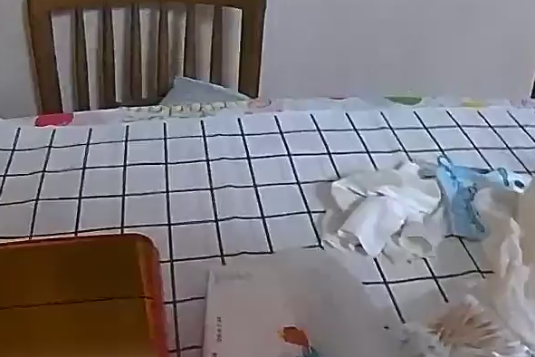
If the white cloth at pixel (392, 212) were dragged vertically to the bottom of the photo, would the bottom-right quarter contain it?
yes
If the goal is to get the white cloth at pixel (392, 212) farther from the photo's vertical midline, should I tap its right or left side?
left
